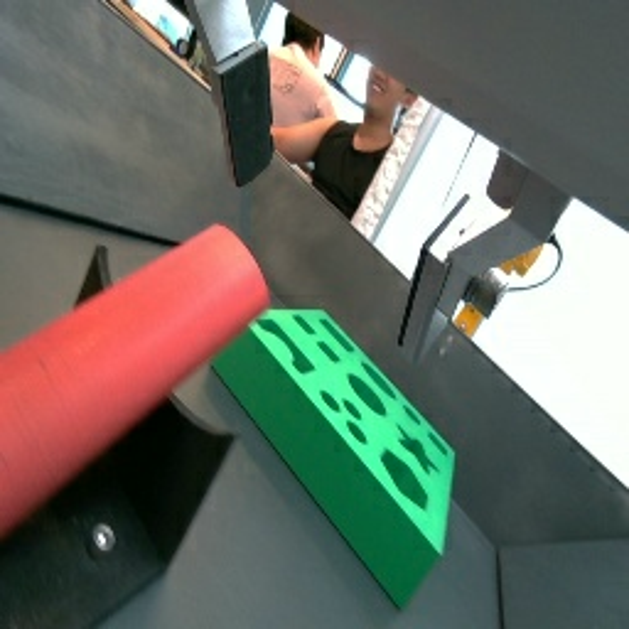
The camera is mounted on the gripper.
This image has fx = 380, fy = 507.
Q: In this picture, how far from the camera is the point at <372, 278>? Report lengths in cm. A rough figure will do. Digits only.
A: 61
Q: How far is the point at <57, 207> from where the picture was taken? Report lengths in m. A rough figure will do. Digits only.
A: 0.37
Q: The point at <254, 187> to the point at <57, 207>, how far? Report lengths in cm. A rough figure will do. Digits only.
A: 36
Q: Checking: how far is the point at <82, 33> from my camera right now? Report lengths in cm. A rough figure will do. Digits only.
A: 42
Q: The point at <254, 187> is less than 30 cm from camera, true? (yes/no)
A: No
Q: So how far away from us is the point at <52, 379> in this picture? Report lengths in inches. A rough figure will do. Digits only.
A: 6
